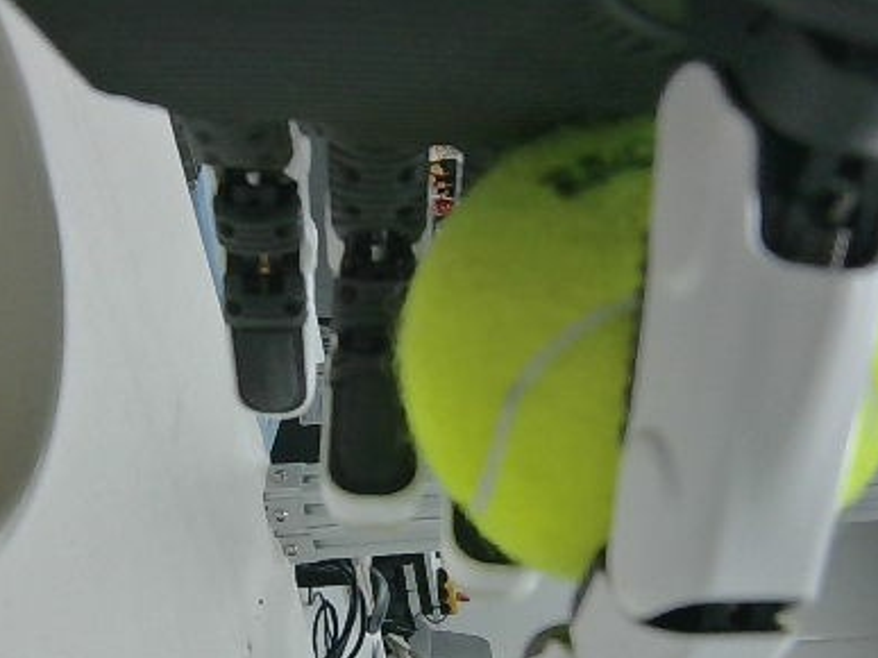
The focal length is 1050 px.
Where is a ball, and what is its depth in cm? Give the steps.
Position in the image: (550, 380)
Edge pixels: (493, 543), (541, 140)
Size in pixels = √((541 − 493)² + (543 − 140)²) = 406 px
Real size ≈ 4.1 cm
Depth = focal length × real size / size in pixels = 1050 × 4.1 / 406 = 10.6 cm
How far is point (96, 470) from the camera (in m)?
0.412
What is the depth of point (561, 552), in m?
0.106
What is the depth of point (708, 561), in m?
0.081
